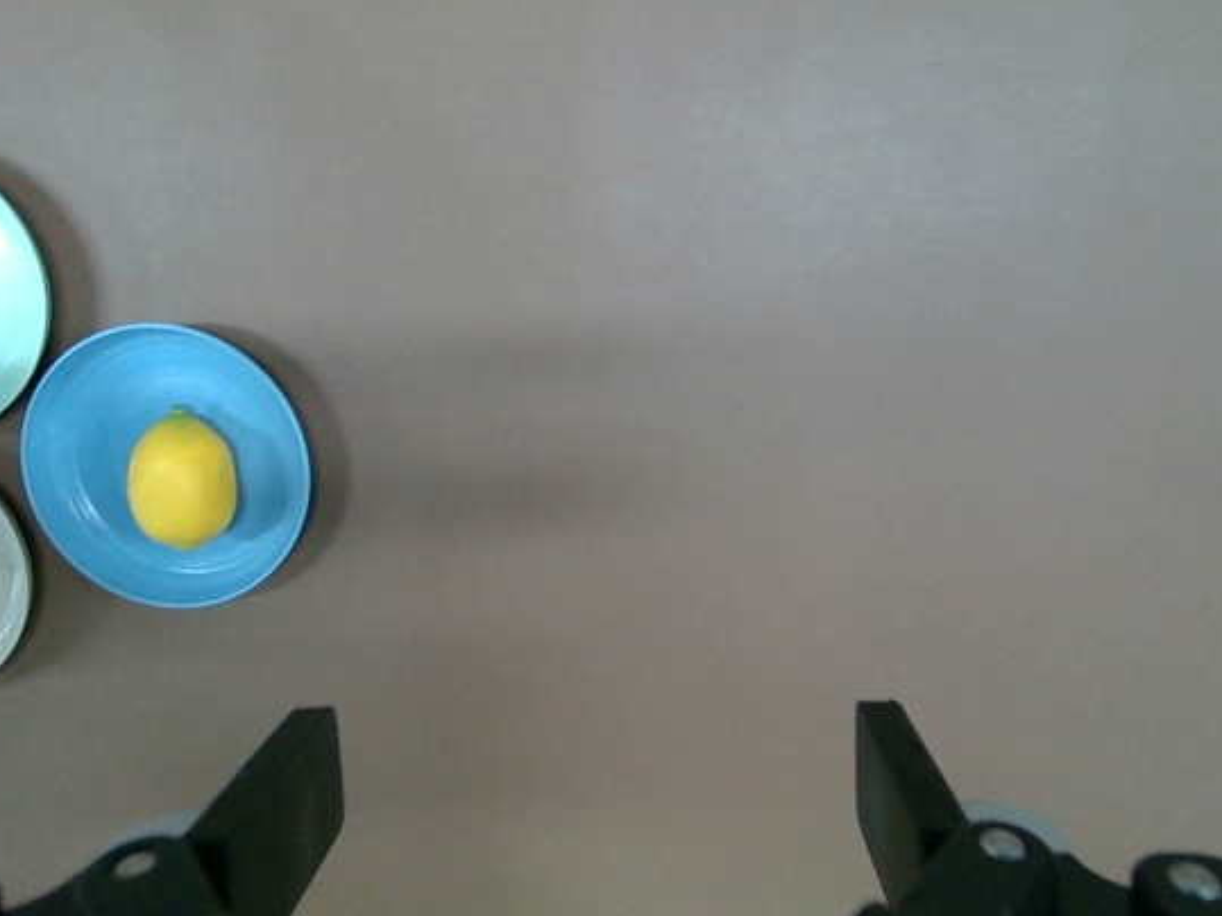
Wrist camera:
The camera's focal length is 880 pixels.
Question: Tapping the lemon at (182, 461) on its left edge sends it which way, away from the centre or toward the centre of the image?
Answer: toward the centre

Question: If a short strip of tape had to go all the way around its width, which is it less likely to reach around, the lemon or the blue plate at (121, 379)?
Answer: the blue plate

